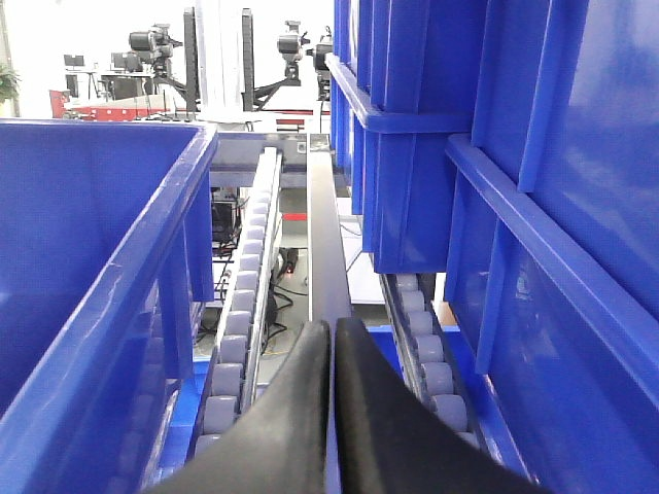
depth of the spot at pixel x=597, y=191
Measure in inches. Tell me briefly.
Answer: Depth: 10.2 inches.
What's the z-distance of the spot at pixel x=62, y=213 from the camera in inches? Answer in a sentence.
Answer: That's 18.0 inches.
Estimate the distance from the camera to the spot at pixel x=25, y=471. Measure in inches. Tell me briefly.
Answer: About 5.4 inches from the camera.
How much extra distance from the camera does the spot at pixel x=277, y=103 have compared with the spot at pixel x=309, y=427 in inches? Tell me briefly.
Answer: Around 88.9 inches, I think.
Compute the depth of the spot at pixel x=286, y=380 in camera coordinates. Measure in inches. Answer in a sentence.
Answer: I'd estimate 3.4 inches.
